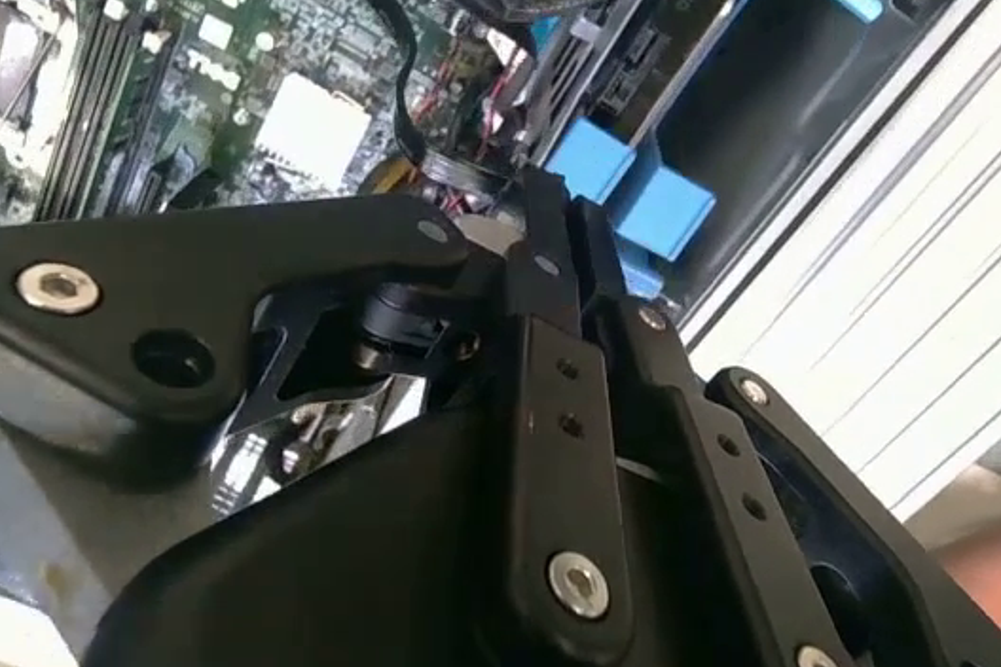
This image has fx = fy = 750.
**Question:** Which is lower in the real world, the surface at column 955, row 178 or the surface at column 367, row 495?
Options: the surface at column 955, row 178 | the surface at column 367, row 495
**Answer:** the surface at column 955, row 178

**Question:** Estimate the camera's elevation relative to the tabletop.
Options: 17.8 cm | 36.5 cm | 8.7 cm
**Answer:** 36.5 cm

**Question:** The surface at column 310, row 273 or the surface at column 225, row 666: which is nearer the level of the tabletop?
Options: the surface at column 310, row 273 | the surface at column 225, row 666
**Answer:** the surface at column 310, row 273

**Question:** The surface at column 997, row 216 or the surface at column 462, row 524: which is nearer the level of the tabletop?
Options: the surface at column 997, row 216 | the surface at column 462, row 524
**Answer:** the surface at column 997, row 216

